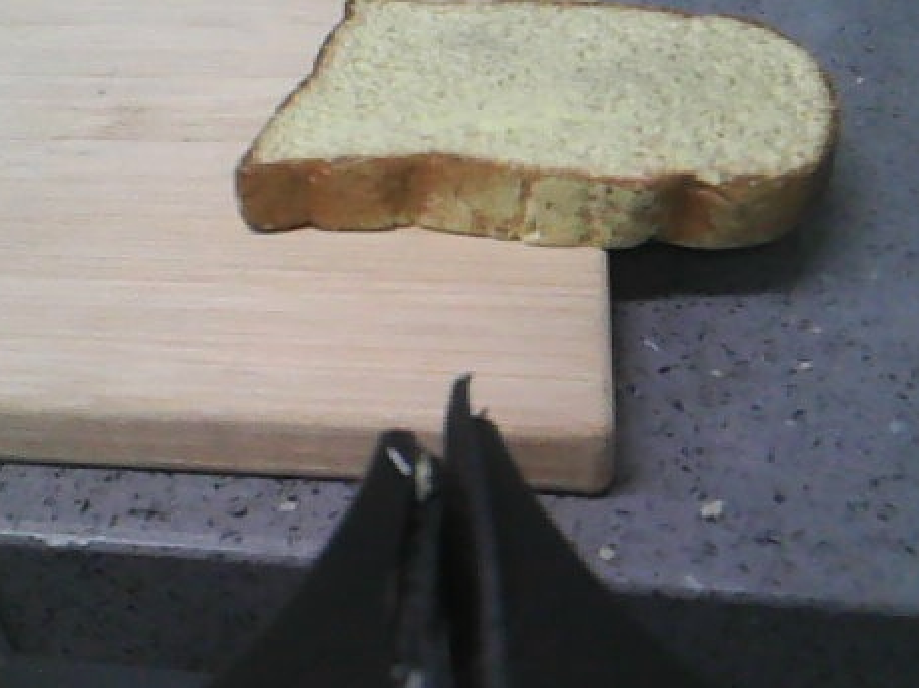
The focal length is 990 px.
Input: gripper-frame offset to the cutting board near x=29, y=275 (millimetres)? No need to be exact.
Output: 96 to the left; 21 down; 116 forward
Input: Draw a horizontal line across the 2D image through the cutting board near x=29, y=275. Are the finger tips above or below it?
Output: below
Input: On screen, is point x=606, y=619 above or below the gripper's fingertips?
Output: below
